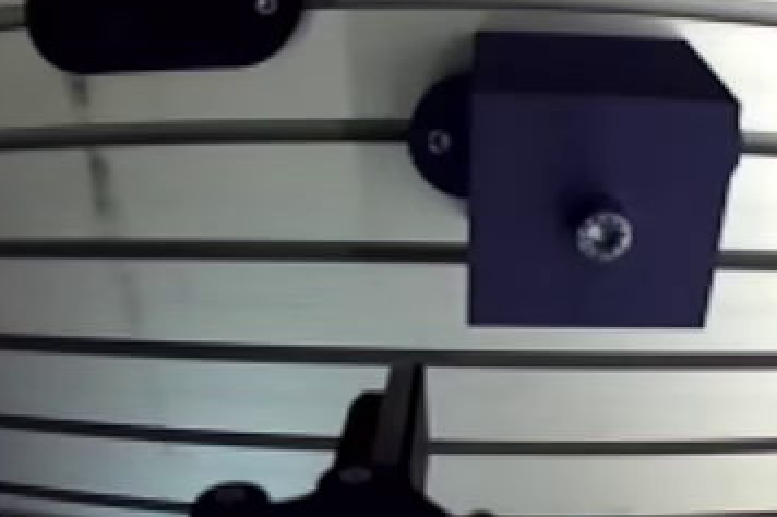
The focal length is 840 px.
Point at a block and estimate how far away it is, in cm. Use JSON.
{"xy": [535, 173], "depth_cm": 22.9}
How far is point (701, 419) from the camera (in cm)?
36.8
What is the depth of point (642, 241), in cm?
24.0
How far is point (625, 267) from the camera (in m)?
0.245
